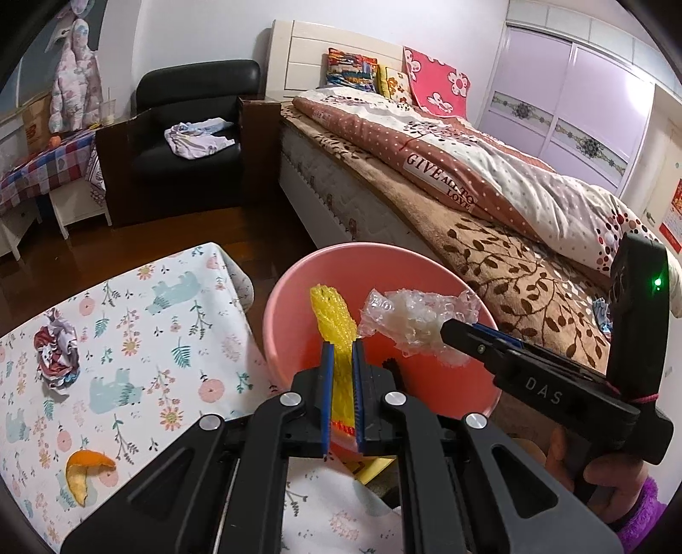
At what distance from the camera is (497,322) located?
1.093ft

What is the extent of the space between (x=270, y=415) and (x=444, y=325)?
134 mm

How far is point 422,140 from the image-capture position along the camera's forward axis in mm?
526

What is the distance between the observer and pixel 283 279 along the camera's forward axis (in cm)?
22.8

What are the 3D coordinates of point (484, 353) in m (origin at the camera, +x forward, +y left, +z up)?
(0.134, -0.084, -0.042)

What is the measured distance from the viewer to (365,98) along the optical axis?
114.0cm

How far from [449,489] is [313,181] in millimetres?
926

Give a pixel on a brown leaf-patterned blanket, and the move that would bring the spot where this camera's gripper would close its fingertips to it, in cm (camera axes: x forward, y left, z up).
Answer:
[512,264], offset (23.9, -28.2, 6.3)

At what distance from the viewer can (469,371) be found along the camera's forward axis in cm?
24.7

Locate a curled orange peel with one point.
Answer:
[77, 468]

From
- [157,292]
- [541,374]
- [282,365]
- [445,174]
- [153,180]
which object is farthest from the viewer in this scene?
[153,180]

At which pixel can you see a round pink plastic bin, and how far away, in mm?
[273,324], 195 mm

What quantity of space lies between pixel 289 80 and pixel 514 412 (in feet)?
6.251

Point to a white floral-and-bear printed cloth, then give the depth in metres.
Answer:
[141, 341], 0.188 metres

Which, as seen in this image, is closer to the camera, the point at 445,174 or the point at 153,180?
the point at 445,174

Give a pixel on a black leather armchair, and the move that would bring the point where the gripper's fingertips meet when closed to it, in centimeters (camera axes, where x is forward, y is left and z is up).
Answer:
(192, 128), offset (86.1, 74.9, 80.2)

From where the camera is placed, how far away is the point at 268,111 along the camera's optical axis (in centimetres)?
96.7

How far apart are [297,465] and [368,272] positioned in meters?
0.216

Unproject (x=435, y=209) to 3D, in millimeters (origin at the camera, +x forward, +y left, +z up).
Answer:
(465, -179, 137)

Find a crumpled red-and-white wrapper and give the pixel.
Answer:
(56,354)

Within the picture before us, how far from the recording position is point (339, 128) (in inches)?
29.11

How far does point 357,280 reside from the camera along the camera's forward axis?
304mm

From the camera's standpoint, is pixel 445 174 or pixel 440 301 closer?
pixel 440 301
